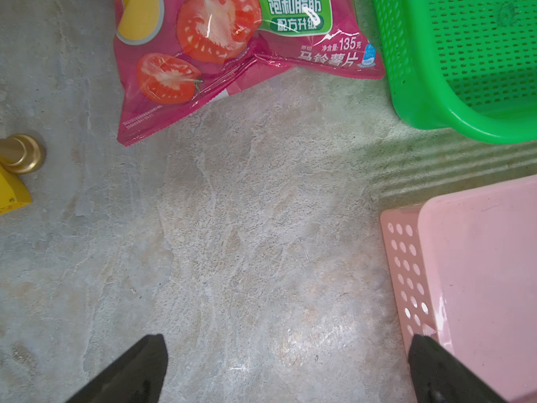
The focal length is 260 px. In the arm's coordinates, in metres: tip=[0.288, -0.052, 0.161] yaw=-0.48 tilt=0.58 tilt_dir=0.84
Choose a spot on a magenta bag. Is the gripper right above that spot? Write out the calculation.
Magenta bag: at (226, 15)
Where the gripper would land: (263, 266)
Gap right in the picture ≈ -0.029 m
Gap up in the picture ≈ 0.157 m
Picture right, in the arm's axes = (cos(yaw), sin(yaw)) = (cos(-0.48), sin(-0.48)) = (0.887, -0.462)
Picture up, in the arm's axes = (-sin(yaw), cos(yaw)) = (0.462, 0.887)
Move = gap right × picture right + gap up × picture up = -0.029 × (0.887, -0.462) + 0.157 × (0.462, 0.887) = (0.047, 0.153) m
Goal = tip + move = (0.288, -0.052) + (0.047, 0.153) = (0.335, 0.101) m
Distance to move = √(0.047² + 0.153²) = 0.160 m
Lined up (within 0.02 m)? 0.160 ≥ 0.02, so no
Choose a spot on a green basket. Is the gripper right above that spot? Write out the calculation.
Green basket: at (531, 38)
Where the gripper would land: (263, 266)
Gap right in the picture ≈ 0.303 m
Gap up in the picture ≈ 0.233 m
Picture right, in the arm's axes = (cos(yaw), sin(yaw)) = (cos(-0.48), sin(-0.48)) = (0.887, -0.462)
Picture up, in the arm's axes = (-sin(yaw), cos(yaw)) = (0.462, 0.887)
Move = gap right × picture right + gap up × picture up = 0.303 × (0.887, -0.462) + 0.233 × (0.462, 0.887) = (0.376, 0.067) m
Goal = tip + move = (0.288, -0.052) + (0.376, 0.067) = (0.664, 0.015) m
Distance to move = √(0.376² + 0.067²) = 0.382 m
Lined up (within 0.02 m)? 0.382 ≥ 0.02, so no
